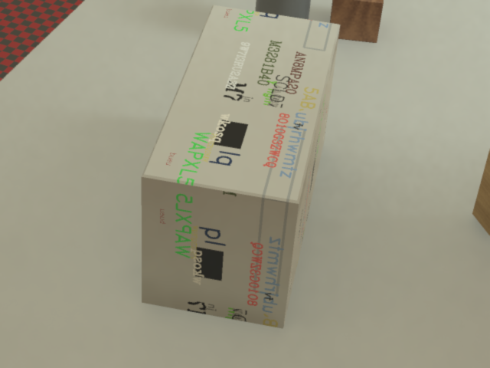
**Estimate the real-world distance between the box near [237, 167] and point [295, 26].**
Approx. 107 mm

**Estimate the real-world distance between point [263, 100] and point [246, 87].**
Approx. 11 mm

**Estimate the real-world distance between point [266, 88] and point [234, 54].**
Approx. 28 mm

